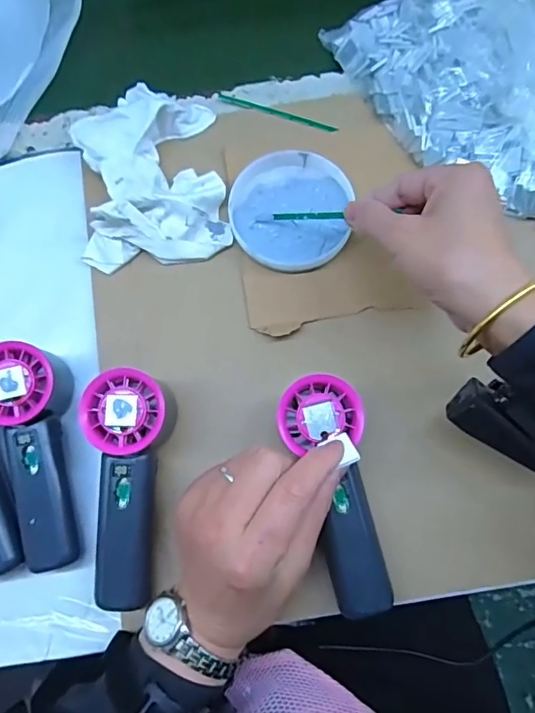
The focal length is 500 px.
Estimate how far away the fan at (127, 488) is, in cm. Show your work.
Edge pixels: (127, 366), (127, 612)
Actual size ≈ 16.9 cm
Apparent size = 612 - 366 = 246 px
Depth = focal length · actual size / apparent size = 500 · 16.9 / 246 = 34.3 cm
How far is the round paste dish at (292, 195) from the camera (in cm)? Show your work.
Edge pixels: (228, 198), (355, 198)
Actual size ≈ 10.4 cm
Apparent size = 355 - 228 = 127 px
Depth = focal length · actual size / apparent size = 500 · 10.4 / 127 = 40.9 cm
